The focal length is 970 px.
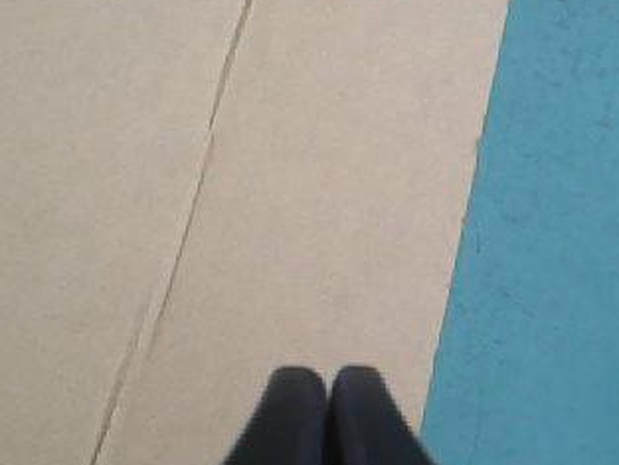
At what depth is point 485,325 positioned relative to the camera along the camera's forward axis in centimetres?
34.9

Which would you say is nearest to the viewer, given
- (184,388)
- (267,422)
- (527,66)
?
(267,422)

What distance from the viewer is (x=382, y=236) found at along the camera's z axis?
355mm

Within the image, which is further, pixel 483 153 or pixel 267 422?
pixel 483 153

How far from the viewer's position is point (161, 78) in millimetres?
365

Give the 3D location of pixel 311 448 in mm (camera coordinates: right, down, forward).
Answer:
(0, 21, 98)

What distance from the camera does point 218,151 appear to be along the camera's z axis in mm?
358

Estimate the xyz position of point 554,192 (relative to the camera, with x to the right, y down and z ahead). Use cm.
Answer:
(9.3, -1.5, 36.9)

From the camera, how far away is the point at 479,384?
0.342 metres

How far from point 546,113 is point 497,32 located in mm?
39

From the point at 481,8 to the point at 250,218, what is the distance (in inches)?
5.17

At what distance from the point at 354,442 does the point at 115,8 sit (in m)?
0.304

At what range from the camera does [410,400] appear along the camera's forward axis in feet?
1.107

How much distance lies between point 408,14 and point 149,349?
0.166 meters

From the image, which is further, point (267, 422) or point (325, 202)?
point (325, 202)

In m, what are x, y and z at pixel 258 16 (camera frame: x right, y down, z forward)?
(-0.020, -0.085, 0.379)

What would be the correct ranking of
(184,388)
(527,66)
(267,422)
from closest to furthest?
(267,422) < (184,388) < (527,66)

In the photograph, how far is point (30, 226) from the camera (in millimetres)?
340

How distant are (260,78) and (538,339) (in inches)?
5.55

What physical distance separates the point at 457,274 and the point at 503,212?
31 millimetres

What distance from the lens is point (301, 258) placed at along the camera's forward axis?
1.143 ft

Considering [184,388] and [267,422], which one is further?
[184,388]

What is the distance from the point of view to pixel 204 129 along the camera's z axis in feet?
1.183
